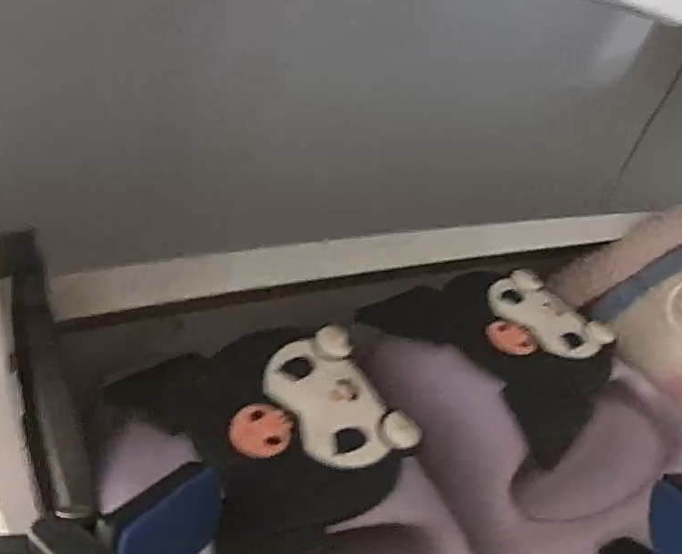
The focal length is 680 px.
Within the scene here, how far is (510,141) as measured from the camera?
432 millimetres

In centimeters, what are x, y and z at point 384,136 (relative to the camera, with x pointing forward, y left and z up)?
(38.1, -2.4, 8.0)

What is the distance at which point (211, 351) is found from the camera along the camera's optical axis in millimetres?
193

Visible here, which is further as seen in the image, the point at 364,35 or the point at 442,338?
the point at 364,35

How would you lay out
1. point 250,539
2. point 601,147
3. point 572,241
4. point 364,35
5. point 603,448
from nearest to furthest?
1. point 250,539
2. point 603,448
3. point 572,241
4. point 364,35
5. point 601,147

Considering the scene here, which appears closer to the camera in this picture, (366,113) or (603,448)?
(603,448)

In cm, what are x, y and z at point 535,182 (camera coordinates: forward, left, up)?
(47.4, -13.9, 7.0)

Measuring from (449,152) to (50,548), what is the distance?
36.4cm

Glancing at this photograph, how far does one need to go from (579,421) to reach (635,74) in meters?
0.342

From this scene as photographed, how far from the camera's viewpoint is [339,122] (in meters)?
0.359

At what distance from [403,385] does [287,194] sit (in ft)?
0.675

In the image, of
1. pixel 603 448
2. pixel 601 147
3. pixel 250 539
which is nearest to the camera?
pixel 250 539

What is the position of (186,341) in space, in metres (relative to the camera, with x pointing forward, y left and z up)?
(0.189, 0.044, -0.018)

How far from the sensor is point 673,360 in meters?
0.239

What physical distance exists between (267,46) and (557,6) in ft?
0.585

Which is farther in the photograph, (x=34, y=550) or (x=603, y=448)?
(x=603, y=448)

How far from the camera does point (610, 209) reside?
53.3cm

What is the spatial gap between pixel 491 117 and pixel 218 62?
186mm

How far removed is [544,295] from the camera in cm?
23.1

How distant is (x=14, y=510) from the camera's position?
175 mm

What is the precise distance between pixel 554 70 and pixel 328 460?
0.328 metres

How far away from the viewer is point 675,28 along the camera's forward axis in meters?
0.422

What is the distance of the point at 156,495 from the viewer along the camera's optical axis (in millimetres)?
118
